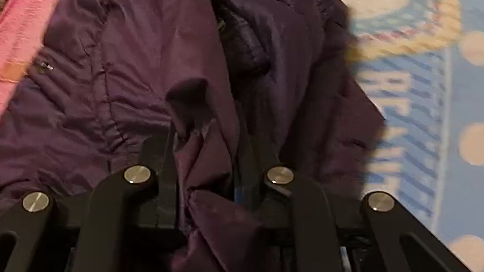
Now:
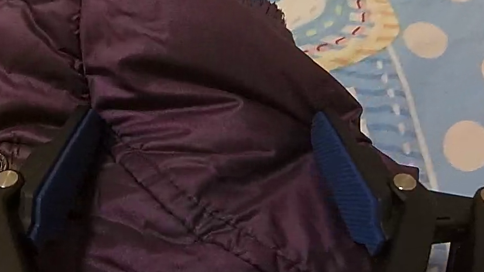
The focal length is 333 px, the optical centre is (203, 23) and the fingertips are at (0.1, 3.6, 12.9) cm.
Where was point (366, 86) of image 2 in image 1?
[420, 74]
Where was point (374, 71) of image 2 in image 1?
[429, 63]
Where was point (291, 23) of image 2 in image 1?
[377, 10]
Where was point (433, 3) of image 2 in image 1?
out of view
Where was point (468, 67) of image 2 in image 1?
out of view
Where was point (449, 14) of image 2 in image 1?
out of view
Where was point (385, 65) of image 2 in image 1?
[438, 61]
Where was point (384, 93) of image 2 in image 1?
[429, 83]
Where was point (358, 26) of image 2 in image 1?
[429, 24]
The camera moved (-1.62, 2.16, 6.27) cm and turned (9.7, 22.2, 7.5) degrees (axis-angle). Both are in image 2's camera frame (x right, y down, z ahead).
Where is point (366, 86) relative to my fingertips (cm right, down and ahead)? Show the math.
In image 1: (420, 74)
Lens distortion: too large to triangulate
Depth: about 15.8 cm
Right of the camera: about 8.6 cm
Down from the camera: about 3.4 cm
Offset = (right, down, depth) - fingertips = (8.6, 3.4, 15.8) - (0.1, 3.6, 12.9) = (8.5, -0.2, 2.9) cm
Would the fingertips close on that exact spot? no
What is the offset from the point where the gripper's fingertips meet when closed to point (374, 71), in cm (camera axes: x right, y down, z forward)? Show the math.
In image 1: (429, 63)
Lens distortion: too large to triangulate
Depth: about 16.2 cm
Right of the camera: about 9.3 cm
Down from the camera: about 2.6 cm
Offset = (right, down, depth) - fingertips = (9.3, 2.6, 16.2) - (0.1, 3.6, 12.9) = (9.2, -1.0, 3.3) cm
Would the fingertips close on that exact spot? no
